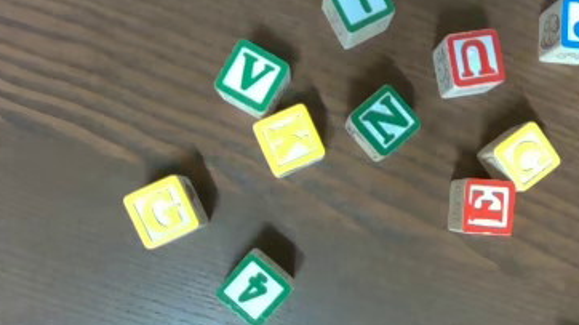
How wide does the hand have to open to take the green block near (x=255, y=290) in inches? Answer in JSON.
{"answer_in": 1.2}
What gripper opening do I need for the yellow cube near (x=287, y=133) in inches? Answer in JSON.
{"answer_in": 1.2}
